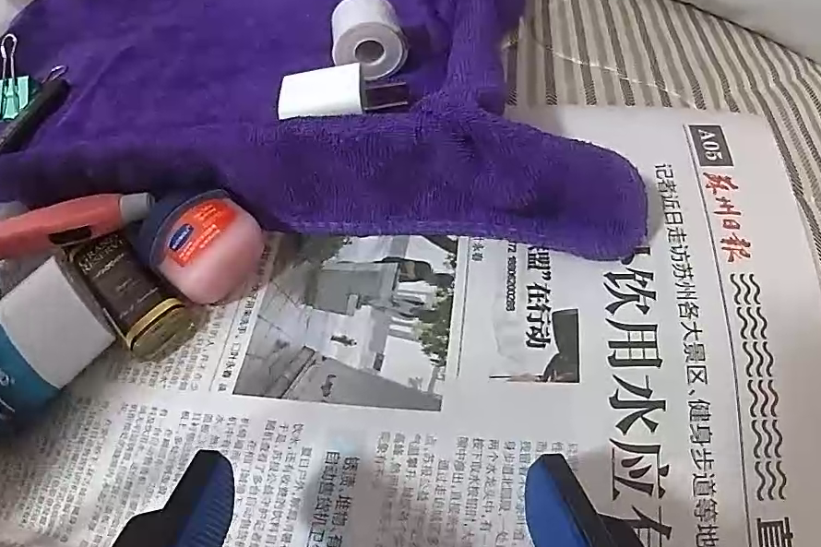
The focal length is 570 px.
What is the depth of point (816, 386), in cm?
12.4
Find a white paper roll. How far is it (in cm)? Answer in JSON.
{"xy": [366, 28], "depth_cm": 20.0}
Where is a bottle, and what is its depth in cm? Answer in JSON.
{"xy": [196, 241], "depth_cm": 17.0}
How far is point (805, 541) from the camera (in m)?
0.104
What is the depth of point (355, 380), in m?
0.156
